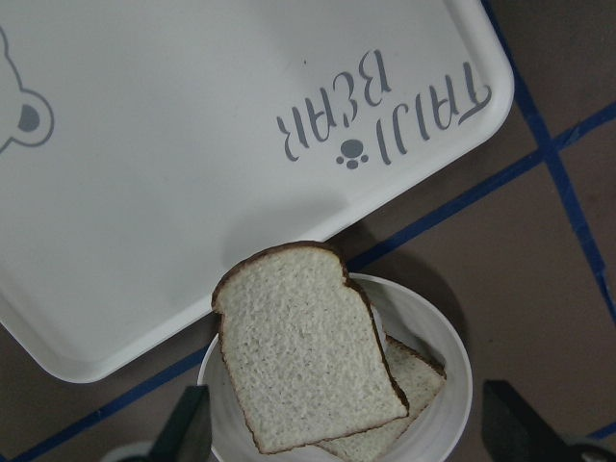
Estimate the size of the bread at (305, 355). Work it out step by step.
True size ≈ 13.5 cm
Opposite edges: (266, 249), (336, 437)
Size in pixels = √((336 - 266)² + (437 - 249)²) = 201 px
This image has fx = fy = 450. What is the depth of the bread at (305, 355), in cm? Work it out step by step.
Depth = focal length × true size / size in pixels = 450 × 13.5 / 201 = 30.2 cm
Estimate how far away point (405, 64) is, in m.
0.283
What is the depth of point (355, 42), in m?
0.279
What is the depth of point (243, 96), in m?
0.287
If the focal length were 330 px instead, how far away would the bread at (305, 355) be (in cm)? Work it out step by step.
Depth = focal length × true size / size in pixels = 330 × 13.5 / 201 = 22.2 cm
